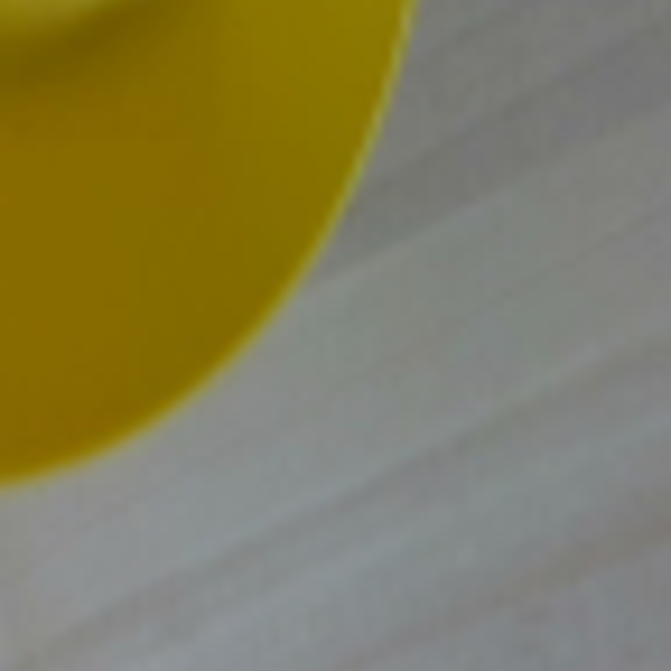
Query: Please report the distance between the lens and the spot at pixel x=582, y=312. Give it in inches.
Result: In this image, the depth of the spot at pixel x=582, y=312 is roughly 7.6 in.
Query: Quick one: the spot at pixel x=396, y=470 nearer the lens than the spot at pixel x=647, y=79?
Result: no
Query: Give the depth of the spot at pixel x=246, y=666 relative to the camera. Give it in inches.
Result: The depth at the spot at pixel x=246, y=666 is 8.9 in.
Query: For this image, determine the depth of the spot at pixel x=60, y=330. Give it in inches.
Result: By my estimate, the spot at pixel x=60, y=330 is 5.6 in from the camera.
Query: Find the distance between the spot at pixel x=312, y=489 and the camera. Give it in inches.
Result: The depth at the spot at pixel x=312, y=489 is 8.1 in.
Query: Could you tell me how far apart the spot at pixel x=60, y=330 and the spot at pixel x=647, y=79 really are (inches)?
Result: The 3D distance between the spot at pixel x=60, y=330 and the spot at pixel x=647, y=79 comes to 3.6 in.
